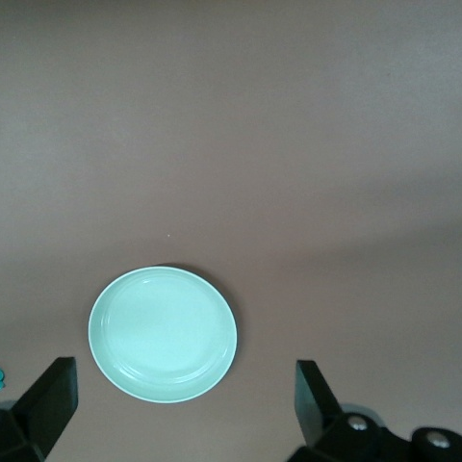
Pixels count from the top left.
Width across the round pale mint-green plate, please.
19.8 centimetres

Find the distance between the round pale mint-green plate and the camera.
51.3 centimetres

